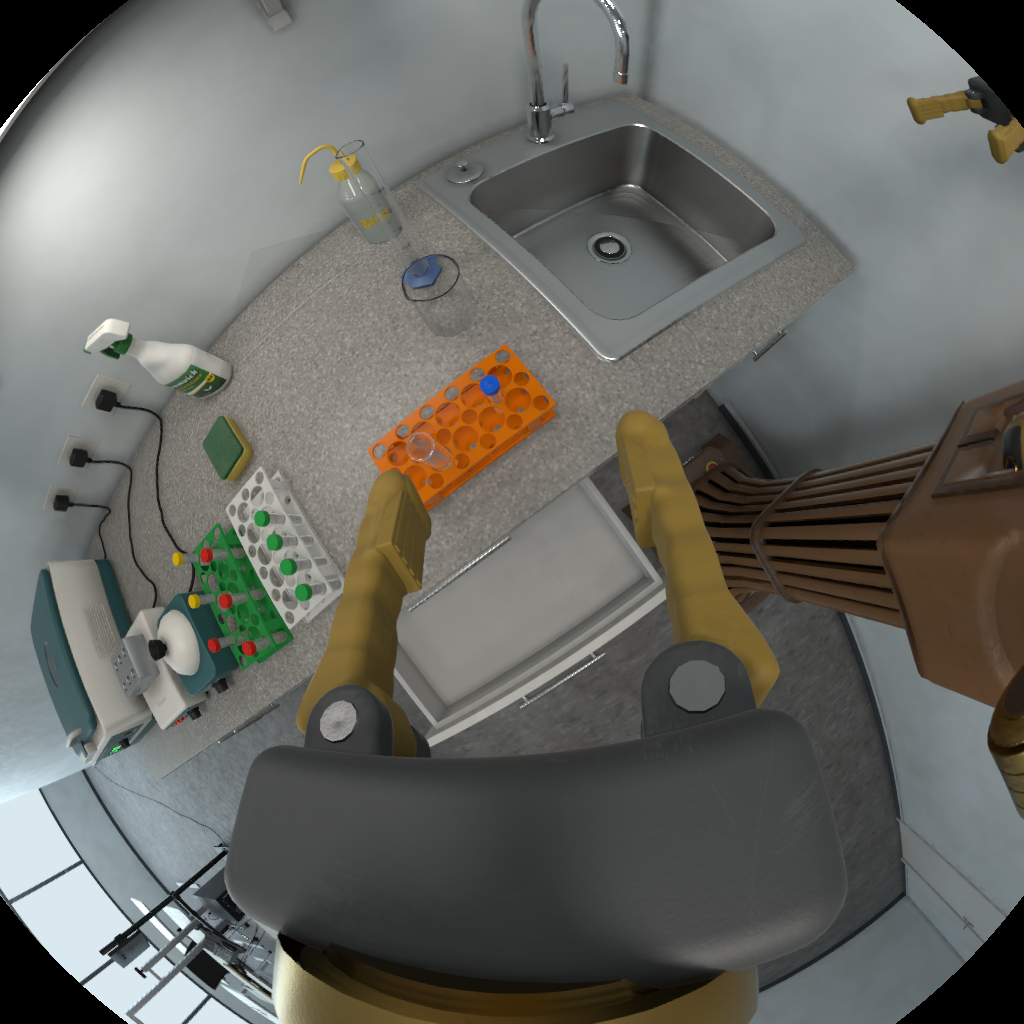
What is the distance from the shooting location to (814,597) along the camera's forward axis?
54.3cm

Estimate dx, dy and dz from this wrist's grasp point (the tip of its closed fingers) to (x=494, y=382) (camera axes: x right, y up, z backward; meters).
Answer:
(-0.019, 0.118, -0.239)

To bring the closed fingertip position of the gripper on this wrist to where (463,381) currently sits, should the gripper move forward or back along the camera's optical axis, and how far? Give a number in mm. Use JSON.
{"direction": "forward", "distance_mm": 287}

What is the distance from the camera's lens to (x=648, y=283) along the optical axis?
24.20 inches

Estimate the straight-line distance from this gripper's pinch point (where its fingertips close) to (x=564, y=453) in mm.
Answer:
327

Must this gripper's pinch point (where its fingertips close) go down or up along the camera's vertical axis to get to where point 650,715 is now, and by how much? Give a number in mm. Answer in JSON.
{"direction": "down", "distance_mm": 43}

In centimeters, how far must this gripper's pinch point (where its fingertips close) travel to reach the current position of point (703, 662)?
9.5

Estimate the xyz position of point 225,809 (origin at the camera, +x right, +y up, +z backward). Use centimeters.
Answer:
(-192.5, -199.9, -151.5)

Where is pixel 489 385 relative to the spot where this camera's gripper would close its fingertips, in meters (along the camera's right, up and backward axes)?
(-0.024, 0.115, -0.239)

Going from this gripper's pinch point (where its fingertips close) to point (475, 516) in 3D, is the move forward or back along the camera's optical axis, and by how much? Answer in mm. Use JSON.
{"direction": "forward", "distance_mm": 326}

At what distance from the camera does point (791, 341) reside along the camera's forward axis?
2.442ft

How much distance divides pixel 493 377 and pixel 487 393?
18mm

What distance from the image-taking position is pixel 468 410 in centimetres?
46.3

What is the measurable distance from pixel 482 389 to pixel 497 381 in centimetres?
1.7

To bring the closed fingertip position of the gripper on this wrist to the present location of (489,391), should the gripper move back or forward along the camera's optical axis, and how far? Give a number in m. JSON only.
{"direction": "forward", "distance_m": 0.239}

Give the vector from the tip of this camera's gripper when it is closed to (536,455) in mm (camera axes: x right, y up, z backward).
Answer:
(28, 55, -320)

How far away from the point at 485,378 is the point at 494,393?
0.059 ft

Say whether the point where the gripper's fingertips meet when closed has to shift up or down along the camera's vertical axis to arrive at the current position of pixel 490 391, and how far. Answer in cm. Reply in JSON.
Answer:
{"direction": "up", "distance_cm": 10.8}

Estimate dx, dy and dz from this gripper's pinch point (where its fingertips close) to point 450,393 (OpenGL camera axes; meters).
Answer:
(-0.080, 0.138, -0.336)

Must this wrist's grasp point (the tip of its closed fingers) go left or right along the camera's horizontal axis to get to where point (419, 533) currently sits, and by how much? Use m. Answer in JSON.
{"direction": "left", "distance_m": 0.034}
